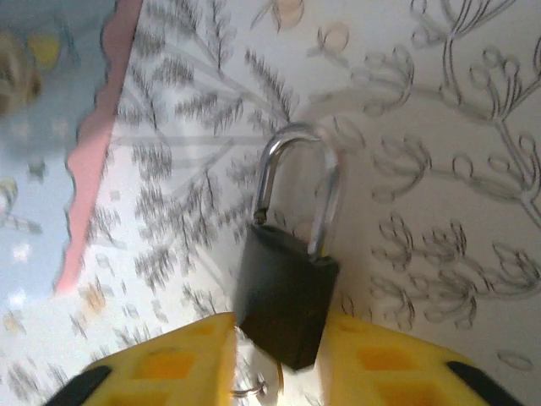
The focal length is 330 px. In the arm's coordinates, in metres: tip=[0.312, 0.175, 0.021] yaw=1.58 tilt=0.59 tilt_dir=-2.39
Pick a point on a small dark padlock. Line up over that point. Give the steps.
Small dark padlock: at (286, 278)
Where the gripper would land: (277, 328)
Gap right in the picture ~ 0.005 m
Gap up in the picture ~ 0.016 m
Picture right, in the arm's axes = (cos(yaw), sin(yaw)) = (cos(1.58), sin(1.58)) = (-0.009, 1.000)
Picture up, in the arm's axes = (-sin(yaw), cos(yaw)) = (-1.000, -0.009)
Move = gap right * picture right + gap up * picture up = 0.005 * (-0.009, 1.000) + 0.016 * (-1.000, -0.009) = (-0.016, 0.005) m
Goal = tip + move = (0.312, 0.175) + (-0.016, 0.005) = (0.296, 0.180) m
Distance to move = sqrt((-0.016)**2 + 0.005**2) = 0.017 m
Lined up already (within 0.02 m)? 0.017 < 0.02, so yes
